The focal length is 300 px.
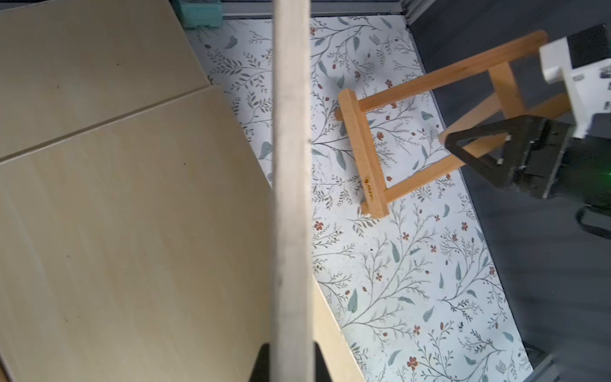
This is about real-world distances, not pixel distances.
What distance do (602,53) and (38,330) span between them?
54.3 centimetres

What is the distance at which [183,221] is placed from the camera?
32.4 centimetres

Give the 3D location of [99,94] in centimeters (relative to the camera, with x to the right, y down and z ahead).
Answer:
(-23.0, -10.1, 31.5)

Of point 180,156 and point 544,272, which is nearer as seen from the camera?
point 180,156

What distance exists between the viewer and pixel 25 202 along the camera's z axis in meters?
0.271

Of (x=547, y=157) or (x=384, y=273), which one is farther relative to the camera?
(x=384, y=273)

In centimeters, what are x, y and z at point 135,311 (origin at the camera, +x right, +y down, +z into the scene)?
(-17.3, 11.5, 29.2)

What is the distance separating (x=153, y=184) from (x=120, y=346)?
0.155m

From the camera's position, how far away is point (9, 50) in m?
0.289

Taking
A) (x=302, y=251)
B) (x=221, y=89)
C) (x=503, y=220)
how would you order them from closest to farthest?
(x=302, y=251), (x=221, y=89), (x=503, y=220)

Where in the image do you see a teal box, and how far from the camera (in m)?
(196, 3), 0.403 m

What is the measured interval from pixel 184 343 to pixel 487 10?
2.261 ft

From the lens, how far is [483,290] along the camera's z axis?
56.6 centimetres

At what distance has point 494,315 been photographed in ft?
1.852

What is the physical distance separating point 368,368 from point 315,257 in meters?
0.168

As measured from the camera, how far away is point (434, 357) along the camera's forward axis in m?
0.492

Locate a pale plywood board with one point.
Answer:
[290,153]

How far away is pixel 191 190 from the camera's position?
13.09 inches

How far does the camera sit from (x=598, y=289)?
518 millimetres
